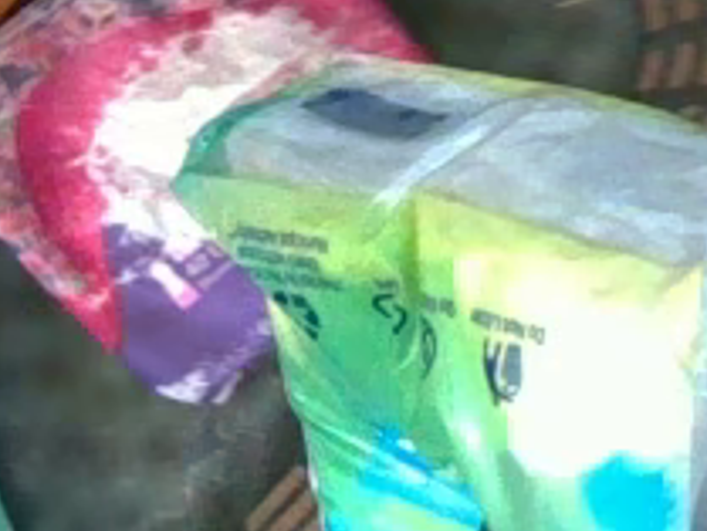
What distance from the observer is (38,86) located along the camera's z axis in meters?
0.360

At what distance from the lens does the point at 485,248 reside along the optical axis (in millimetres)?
75

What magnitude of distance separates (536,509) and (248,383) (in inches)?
13.91

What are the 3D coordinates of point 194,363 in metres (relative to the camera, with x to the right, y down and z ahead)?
(-0.047, 0.030, 0.368)

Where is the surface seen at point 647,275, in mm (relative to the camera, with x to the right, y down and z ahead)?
(18, 1, 67)

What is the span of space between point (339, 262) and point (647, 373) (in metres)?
0.028

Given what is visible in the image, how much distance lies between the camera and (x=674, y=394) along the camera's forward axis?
2.63 inches

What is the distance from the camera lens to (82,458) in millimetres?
417

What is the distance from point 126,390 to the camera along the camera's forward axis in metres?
0.417

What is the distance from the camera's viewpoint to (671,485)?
6.8 cm

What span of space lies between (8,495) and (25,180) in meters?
0.116

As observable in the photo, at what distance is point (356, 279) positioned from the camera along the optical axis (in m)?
0.086

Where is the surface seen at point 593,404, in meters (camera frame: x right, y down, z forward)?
(0.015, 0.009, 0.070)

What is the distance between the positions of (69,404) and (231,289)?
8.6 centimetres

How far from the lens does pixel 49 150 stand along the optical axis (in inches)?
14.19

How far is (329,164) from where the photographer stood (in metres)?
0.088
